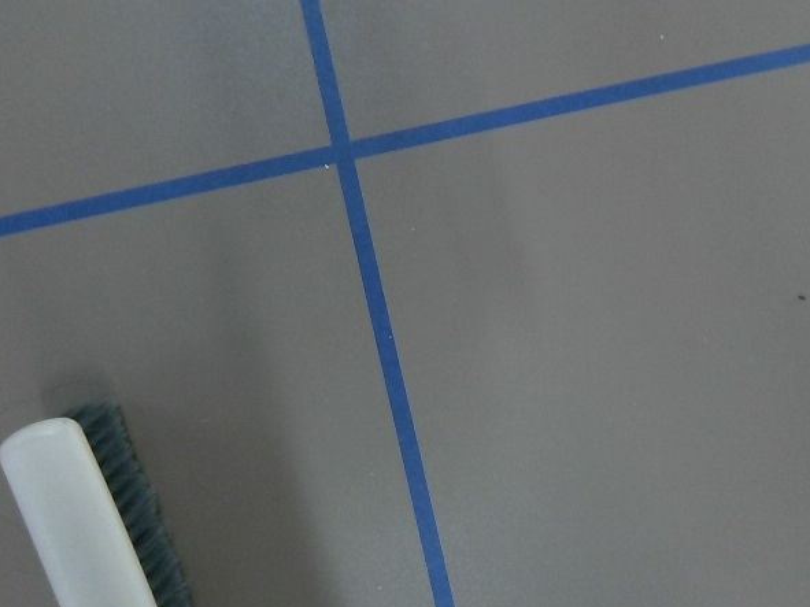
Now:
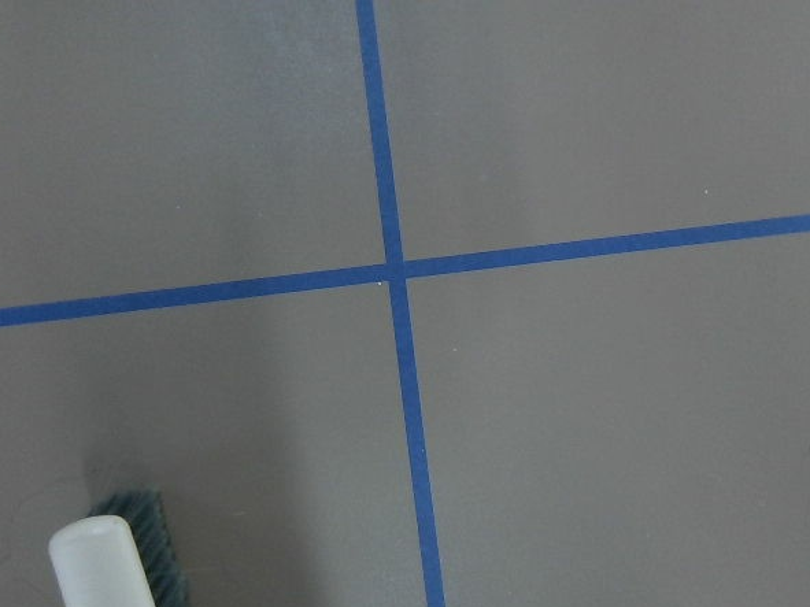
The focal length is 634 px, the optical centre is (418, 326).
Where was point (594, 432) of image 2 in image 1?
[568, 301]
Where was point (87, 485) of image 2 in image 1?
[44, 403]
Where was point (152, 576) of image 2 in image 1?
[115, 484]
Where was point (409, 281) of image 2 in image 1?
[357, 161]
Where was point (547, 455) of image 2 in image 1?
[521, 330]
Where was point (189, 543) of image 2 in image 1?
[157, 455]
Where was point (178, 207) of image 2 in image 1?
[110, 107]
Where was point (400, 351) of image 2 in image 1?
[356, 236]
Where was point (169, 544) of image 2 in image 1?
[135, 457]
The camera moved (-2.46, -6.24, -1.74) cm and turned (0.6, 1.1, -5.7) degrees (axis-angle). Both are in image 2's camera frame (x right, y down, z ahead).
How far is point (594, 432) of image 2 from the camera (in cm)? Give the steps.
Match in image 1: (568, 301)
Lens distortion: small
Without the rotation = (568, 301) rotated by (-0.6, -1.1, 5.7) degrees = (557, 322)
Disparity in y = 322 - 432 = -110 px
Pixels from centre = 322 - 326 = -4 px
Depth = (focal length × move down - pixels from centre × move ahead) / disparity = (634 × (-6.24) - (-4) × (-1.74)) / (-110) = (-3956.16 - 6.96) / (-110) = -3963.12 / (-110) = 36.0 cm
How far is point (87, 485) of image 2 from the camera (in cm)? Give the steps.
Match in image 1: (44, 403)
Lens distortion: small
Without the rotation = (44, 403) rotated by (-0.6, -1.1, 5.7) degrees = (21, 372)
Disparity in y = 372 - 485 = -113 px
Pixels from centre = 372 - 326 = 46 px
Depth = (focal length × move down - pixels from centre × move ahead) / disparity = (634 × (-6.24) - 46 × (-1.74)) / (-113) = (-3956.16 - (-80.04)) / (-113) = -3876.12 / (-113) = 34.3 cm
